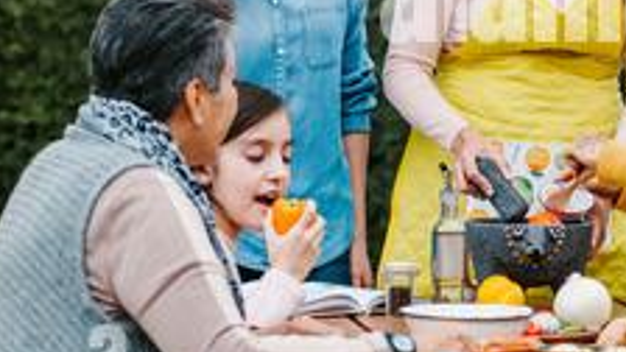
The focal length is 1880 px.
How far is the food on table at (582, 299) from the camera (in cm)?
346.1
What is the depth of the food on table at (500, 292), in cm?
365.6
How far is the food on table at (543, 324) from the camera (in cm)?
341.8
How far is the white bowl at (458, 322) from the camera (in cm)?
345.3
